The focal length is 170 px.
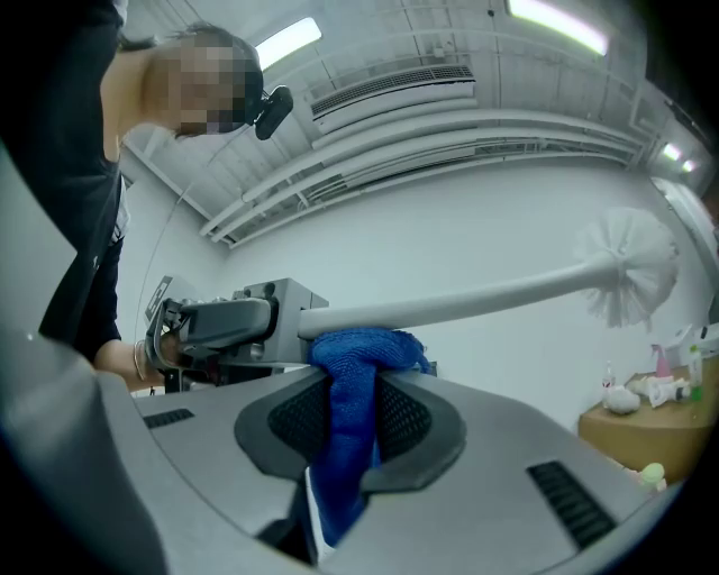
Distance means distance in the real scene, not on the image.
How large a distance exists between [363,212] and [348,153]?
532 millimetres

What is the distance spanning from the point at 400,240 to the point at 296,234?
1.068 m

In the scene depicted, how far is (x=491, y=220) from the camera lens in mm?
944

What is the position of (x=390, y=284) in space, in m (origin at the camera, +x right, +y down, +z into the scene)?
(0.207, 0.005, 1.025)

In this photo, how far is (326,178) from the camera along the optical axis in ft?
4.313

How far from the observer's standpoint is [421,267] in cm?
99.6

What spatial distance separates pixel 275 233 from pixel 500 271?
82.34 inches

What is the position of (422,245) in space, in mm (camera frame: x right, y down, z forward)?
(438, -254, 1063)

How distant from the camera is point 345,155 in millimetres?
1240

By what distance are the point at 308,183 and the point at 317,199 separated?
9.62 inches

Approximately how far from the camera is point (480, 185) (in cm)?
109.7

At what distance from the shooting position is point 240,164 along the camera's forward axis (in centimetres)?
137.9

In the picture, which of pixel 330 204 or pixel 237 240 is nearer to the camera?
pixel 330 204

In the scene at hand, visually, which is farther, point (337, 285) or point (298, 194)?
point (298, 194)

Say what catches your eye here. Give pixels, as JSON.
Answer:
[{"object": "cloth", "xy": [353, 365]}, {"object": "handle", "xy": [473, 300]}]

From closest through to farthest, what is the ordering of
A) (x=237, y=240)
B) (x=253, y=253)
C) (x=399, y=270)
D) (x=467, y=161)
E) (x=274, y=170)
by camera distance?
(x=399, y=270) < (x=467, y=161) < (x=274, y=170) < (x=253, y=253) < (x=237, y=240)

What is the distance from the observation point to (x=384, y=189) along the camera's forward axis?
4.756 feet

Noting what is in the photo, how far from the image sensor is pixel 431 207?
1.171 meters
